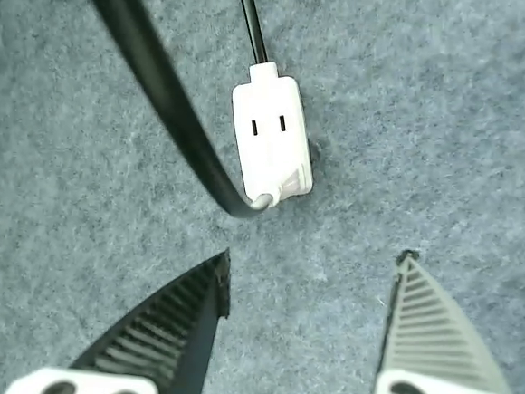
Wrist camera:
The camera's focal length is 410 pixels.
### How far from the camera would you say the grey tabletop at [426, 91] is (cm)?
17.7 centimetres

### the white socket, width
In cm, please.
2.9 centimetres

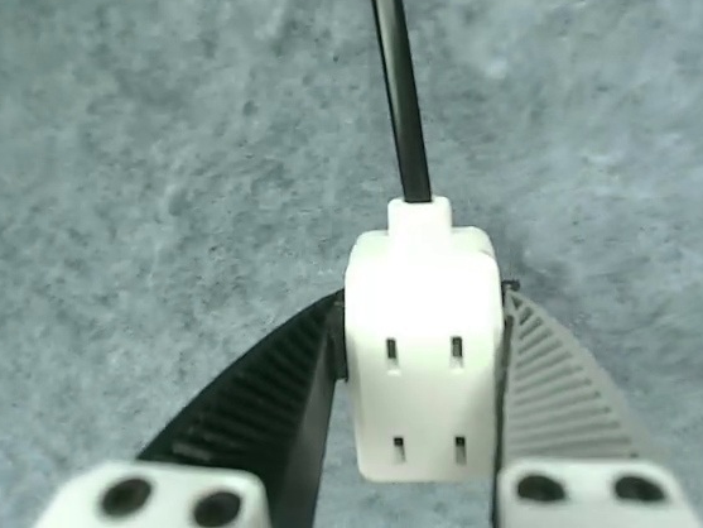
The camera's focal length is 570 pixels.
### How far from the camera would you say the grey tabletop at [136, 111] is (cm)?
12.2 centimetres

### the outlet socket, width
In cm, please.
3.0 centimetres

